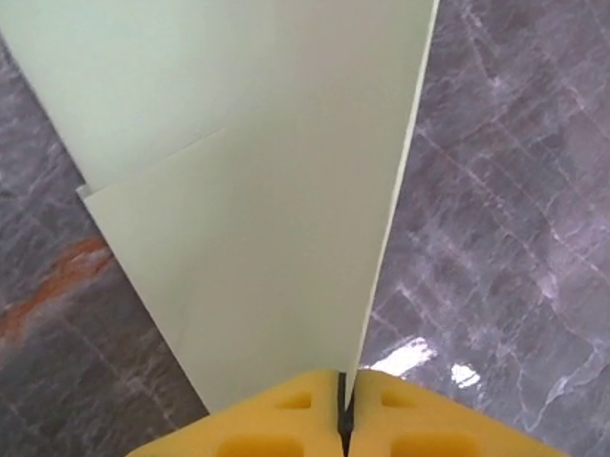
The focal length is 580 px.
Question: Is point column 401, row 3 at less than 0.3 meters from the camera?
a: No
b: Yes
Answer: b

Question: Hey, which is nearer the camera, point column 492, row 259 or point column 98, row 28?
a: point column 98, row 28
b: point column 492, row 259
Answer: a

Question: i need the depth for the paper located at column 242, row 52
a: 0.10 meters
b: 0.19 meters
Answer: a

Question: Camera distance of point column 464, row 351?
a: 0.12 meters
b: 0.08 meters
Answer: a

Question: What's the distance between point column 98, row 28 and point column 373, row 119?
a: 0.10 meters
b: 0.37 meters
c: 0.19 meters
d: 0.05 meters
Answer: d

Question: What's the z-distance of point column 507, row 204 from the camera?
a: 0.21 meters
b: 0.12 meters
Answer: b

